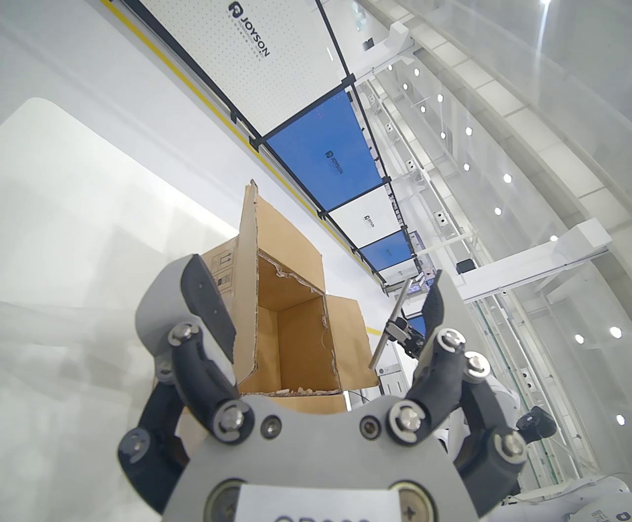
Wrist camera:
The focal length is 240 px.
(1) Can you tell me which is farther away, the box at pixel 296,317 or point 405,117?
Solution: point 405,117
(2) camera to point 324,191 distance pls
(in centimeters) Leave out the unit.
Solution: 315.5
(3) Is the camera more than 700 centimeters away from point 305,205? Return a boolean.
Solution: False
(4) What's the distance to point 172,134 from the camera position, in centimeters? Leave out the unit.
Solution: 143.9
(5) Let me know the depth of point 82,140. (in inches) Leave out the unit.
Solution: 14.2
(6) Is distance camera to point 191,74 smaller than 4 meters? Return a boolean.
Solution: True
